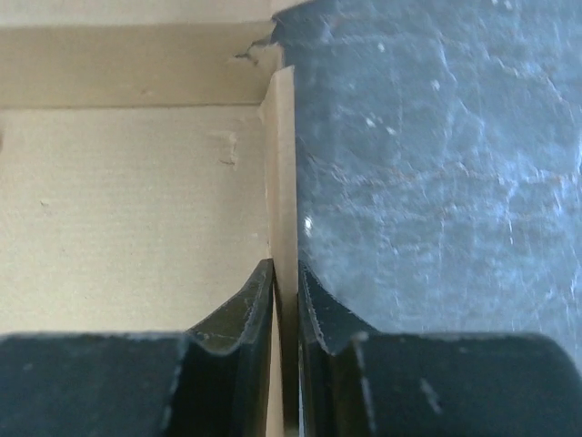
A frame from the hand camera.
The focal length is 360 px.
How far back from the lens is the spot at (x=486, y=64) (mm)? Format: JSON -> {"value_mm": 161}
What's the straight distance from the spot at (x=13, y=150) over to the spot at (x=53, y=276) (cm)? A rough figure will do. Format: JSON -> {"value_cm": 6}
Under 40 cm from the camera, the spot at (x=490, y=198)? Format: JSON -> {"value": true}
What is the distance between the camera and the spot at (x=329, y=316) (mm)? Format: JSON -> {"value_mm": 88}
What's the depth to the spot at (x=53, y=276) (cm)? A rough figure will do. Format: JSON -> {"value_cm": 15}
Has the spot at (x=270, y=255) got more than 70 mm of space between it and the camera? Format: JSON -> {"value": true}
